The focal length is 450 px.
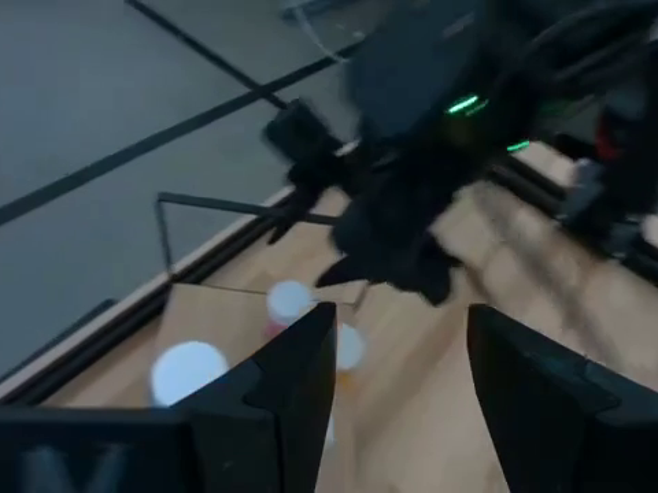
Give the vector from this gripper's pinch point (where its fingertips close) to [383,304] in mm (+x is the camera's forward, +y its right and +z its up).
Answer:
(455, 50, -54)

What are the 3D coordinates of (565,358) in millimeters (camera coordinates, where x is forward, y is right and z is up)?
(72, 40, -19)

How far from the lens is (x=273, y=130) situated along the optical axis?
28.4 cm

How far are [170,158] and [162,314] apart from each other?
147.4 cm

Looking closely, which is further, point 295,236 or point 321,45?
point 321,45

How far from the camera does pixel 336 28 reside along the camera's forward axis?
2.769m

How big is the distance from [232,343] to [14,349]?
1.158 metres

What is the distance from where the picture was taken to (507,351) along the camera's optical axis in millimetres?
80

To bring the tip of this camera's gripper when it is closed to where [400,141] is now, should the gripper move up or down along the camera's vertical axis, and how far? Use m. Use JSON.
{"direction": "up", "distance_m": 0.069}

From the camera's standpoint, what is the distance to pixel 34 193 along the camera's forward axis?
162.1 centimetres

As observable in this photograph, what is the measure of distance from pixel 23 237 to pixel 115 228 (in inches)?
10.38

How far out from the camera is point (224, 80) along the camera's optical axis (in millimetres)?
2224

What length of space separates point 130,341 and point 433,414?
1.100 feet

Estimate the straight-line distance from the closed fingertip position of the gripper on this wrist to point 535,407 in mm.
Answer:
41

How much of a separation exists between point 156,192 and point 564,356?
5.899ft

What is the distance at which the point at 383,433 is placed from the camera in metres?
0.465

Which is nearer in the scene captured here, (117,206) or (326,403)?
(326,403)

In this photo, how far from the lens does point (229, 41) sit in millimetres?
2431

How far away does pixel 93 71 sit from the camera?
6.822 feet

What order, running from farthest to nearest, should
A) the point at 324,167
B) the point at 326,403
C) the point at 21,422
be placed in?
the point at 324,167
the point at 326,403
the point at 21,422

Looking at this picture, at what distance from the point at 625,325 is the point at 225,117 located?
1841 millimetres

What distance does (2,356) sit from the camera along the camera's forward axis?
4.197 ft

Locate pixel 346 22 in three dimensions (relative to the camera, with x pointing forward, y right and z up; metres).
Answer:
(2.830, 0.114, 1.429)

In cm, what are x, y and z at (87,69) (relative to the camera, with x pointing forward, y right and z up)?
(207.5, -107.5, 79.3)

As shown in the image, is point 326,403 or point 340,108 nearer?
point 326,403

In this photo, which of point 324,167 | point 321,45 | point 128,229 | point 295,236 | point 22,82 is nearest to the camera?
point 324,167

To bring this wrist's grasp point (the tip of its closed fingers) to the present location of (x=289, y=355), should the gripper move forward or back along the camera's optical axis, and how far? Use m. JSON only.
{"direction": "back", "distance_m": 0.032}
